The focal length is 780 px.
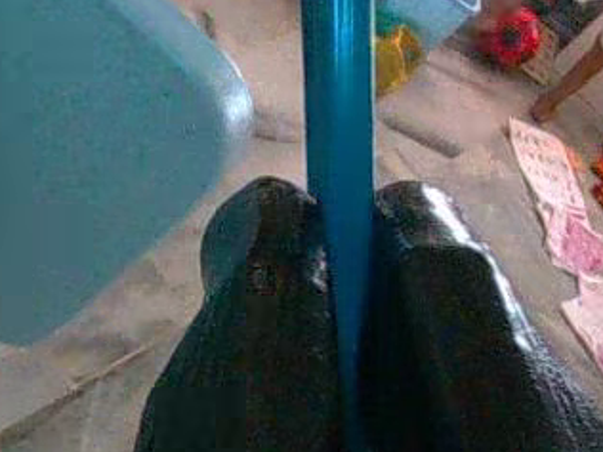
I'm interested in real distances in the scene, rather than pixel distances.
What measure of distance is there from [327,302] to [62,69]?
0.238 meters

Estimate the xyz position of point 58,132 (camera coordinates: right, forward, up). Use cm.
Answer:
(-9.5, 29.5, 3.7)

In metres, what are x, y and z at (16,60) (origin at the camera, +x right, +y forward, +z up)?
(-0.110, 0.287, 0.064)

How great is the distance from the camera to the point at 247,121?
28.7cm

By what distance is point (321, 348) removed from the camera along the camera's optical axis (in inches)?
2.70

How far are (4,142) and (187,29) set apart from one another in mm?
89

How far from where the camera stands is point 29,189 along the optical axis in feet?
1.019

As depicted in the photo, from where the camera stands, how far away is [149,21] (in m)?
0.276

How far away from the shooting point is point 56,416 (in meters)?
0.900

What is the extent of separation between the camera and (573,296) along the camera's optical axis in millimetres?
1562

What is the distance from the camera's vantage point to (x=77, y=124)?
0.291 meters

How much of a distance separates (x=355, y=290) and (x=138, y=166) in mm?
221

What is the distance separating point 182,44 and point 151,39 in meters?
0.012

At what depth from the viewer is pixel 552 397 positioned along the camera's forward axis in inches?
2.55

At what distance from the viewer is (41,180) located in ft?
1.007

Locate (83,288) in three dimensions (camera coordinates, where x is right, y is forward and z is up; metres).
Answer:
(-0.093, 0.325, -0.026)
